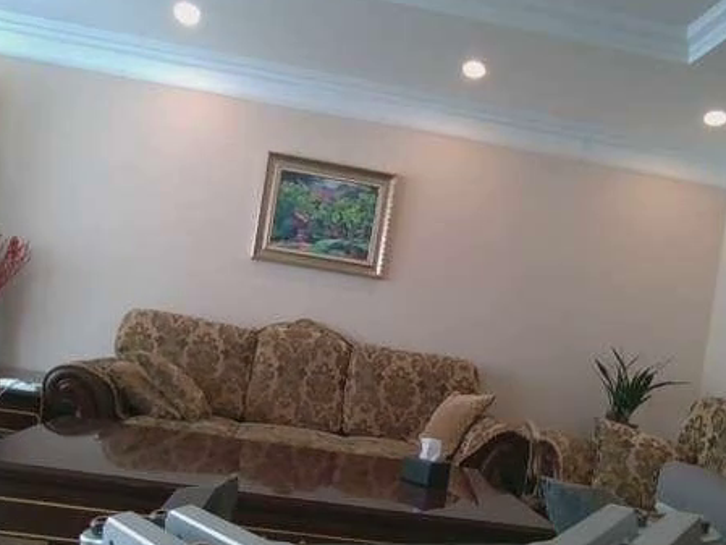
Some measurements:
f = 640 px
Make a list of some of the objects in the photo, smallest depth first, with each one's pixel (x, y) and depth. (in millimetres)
tissue box: [424, 473]; 2130 mm
beige throw pillow: [629, 461]; 2619 mm
beige throw pillow: [139, 395]; 2937 mm
beige throw pillow: [168, 380]; 3009 mm
beige throw pillow: [450, 422]; 3260 mm
patterned sofa: [301, 382]; 3519 mm
green potted plant: [628, 385]; 3732 mm
framed painting: [312, 214]; 3819 mm

